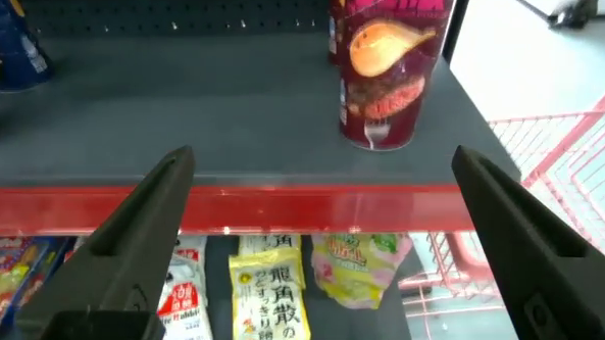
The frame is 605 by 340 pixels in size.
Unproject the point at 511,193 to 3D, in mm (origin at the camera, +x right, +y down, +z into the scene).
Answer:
(62, 7, 100)

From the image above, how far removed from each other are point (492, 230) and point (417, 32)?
0.496ft

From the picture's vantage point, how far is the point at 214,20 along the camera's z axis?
17.31 inches

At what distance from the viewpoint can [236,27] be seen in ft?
1.460

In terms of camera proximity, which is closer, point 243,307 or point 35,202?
point 35,202

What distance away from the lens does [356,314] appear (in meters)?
0.530

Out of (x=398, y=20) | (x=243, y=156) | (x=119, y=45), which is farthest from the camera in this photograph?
(x=119, y=45)

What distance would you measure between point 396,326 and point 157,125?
45.5 centimetres

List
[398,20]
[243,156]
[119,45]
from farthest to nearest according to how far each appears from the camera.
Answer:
[119,45], [243,156], [398,20]

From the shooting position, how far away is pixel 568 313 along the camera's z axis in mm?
71

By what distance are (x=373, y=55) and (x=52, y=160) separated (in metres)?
0.283

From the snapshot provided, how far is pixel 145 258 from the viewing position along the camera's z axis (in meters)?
0.082

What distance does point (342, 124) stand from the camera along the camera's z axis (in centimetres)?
29.2

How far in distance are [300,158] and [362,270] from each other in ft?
0.848

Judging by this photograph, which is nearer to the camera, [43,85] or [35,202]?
[35,202]

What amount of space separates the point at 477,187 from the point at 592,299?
0.151 ft

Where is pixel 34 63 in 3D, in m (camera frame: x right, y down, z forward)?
(-0.291, -0.115, 0.355)

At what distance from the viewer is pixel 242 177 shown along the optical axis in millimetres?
265

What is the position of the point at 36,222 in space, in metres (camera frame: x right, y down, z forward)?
(-0.215, 0.042, 0.265)

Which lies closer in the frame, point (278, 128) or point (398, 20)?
point (398, 20)

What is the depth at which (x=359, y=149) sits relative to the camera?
0.286 metres

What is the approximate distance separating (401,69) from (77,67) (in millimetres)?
380

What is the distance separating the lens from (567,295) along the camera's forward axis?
0.071 meters
